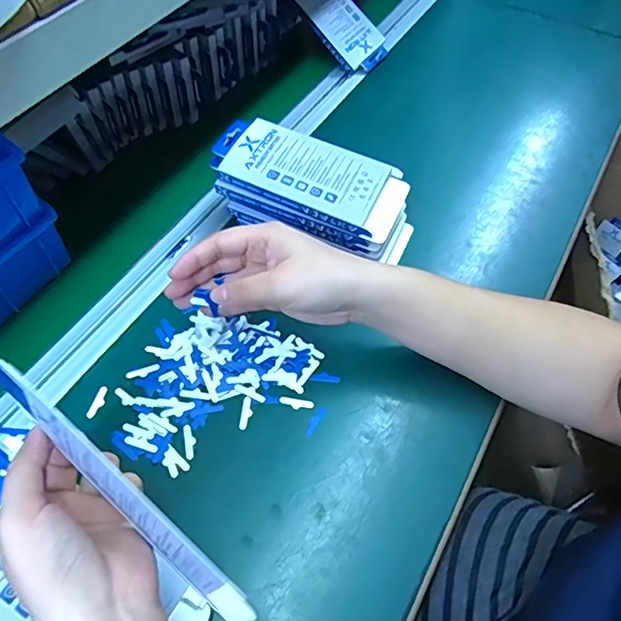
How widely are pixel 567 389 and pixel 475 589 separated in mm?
196

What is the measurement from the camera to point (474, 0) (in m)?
0.766

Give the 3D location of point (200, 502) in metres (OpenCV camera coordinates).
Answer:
(-0.077, 0.135, 0.365)

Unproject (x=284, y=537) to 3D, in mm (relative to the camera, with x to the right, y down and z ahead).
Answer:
(-18, 156, 356)

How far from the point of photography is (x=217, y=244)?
1.204 ft

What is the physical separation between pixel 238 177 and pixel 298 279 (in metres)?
0.144

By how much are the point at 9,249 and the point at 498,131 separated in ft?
1.682

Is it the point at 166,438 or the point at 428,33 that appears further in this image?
the point at 428,33

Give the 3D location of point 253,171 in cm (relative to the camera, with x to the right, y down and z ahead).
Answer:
(-4.9, -12.0, 44.6)

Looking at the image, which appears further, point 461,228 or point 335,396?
point 461,228

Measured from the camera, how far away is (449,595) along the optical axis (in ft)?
1.456

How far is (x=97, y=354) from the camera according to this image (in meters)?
0.431

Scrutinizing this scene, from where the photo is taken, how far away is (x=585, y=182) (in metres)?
0.550

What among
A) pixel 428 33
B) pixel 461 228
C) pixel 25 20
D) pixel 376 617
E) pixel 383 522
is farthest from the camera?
pixel 428 33

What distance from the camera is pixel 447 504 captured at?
36.4 centimetres

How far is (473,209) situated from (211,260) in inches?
11.32

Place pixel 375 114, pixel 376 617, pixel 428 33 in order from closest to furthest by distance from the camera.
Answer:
pixel 376 617
pixel 375 114
pixel 428 33

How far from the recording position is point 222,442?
39.0 cm

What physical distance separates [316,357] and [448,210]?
21.3cm

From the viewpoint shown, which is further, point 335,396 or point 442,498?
point 335,396

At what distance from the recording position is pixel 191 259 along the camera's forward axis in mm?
367

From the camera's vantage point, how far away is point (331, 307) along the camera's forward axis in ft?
1.186

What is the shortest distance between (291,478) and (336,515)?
0.041 meters
